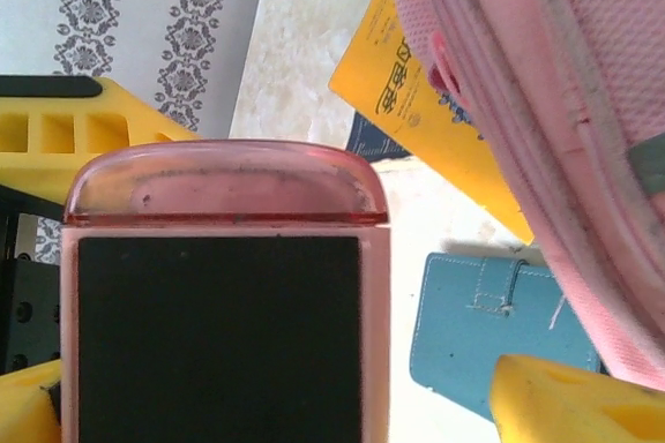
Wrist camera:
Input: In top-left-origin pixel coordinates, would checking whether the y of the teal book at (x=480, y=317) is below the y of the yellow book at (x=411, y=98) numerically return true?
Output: No
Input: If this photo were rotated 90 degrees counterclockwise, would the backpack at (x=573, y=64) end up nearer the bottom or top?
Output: Top
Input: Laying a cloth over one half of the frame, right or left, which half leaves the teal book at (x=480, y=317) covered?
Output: Right
